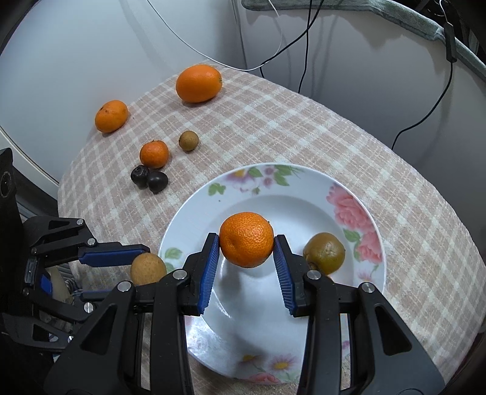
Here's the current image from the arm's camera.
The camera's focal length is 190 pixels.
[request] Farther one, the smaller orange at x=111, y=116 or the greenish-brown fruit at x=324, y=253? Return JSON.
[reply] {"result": "smaller orange"}
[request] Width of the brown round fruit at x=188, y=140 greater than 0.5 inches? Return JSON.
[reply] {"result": true}
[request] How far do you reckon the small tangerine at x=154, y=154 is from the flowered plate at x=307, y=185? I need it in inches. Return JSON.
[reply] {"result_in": 6.9}
